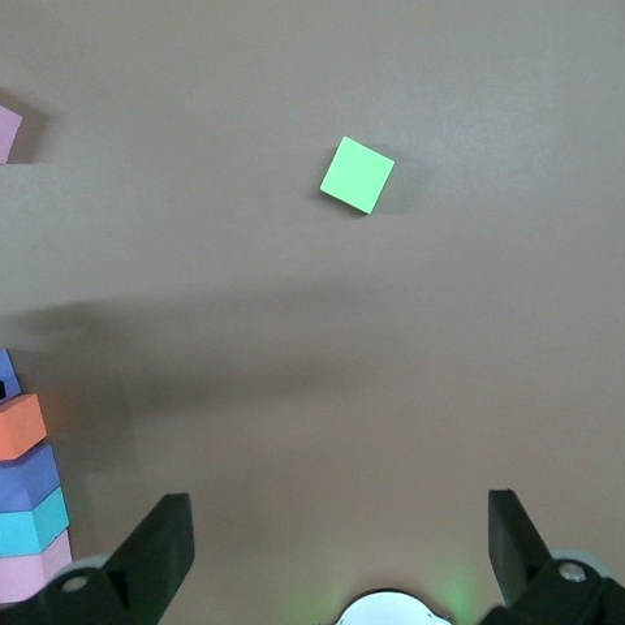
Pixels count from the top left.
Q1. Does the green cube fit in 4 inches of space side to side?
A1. yep

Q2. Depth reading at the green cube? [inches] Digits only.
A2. 21.1

